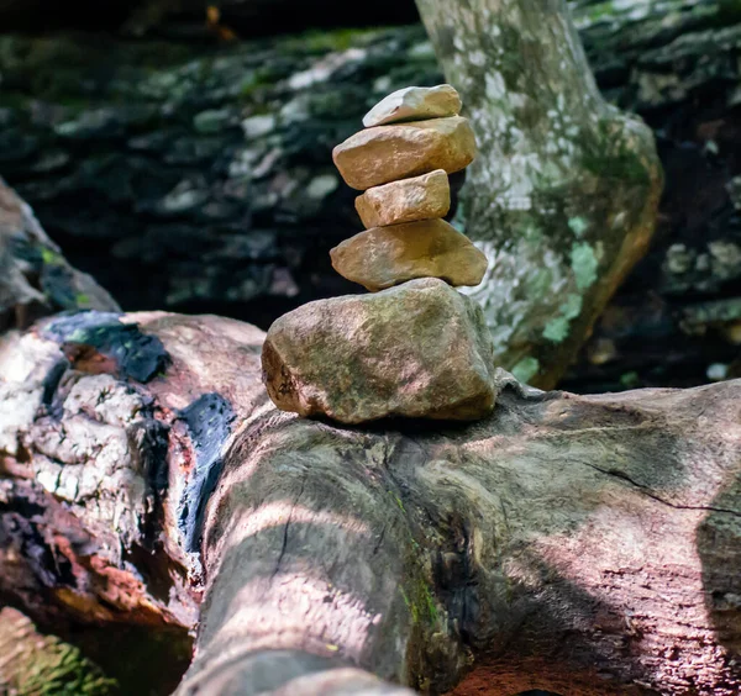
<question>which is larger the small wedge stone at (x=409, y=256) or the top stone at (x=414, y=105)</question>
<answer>The small wedge stone</answer>
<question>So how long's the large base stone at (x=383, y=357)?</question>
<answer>14.3 cm</answer>
